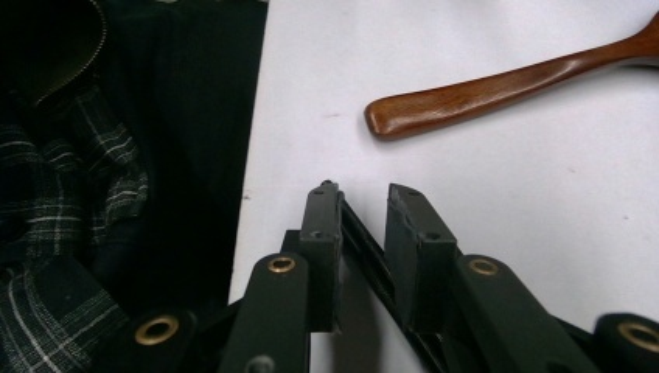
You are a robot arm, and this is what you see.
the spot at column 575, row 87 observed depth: 14 centimeters
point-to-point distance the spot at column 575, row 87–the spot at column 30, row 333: 26 centimeters
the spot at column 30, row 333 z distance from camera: 16 centimeters
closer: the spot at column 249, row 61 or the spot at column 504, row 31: the spot at column 504, row 31
